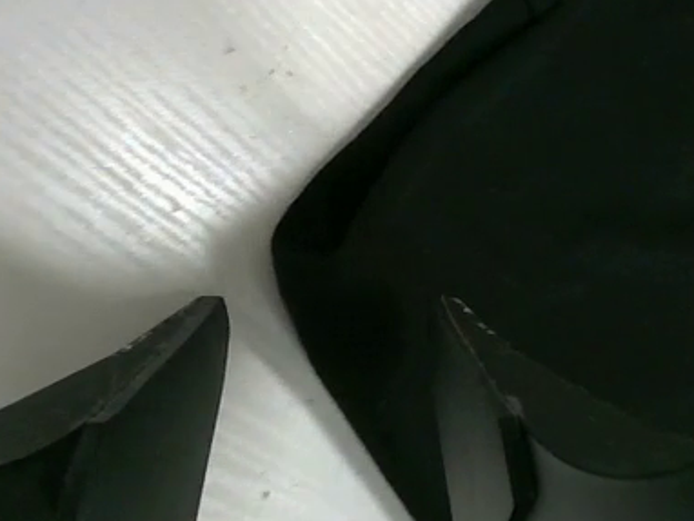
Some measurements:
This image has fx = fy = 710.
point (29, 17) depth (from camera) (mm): 125
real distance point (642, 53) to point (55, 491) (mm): 221
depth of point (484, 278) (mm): 199
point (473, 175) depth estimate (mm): 191
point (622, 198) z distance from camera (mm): 231
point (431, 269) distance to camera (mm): 187
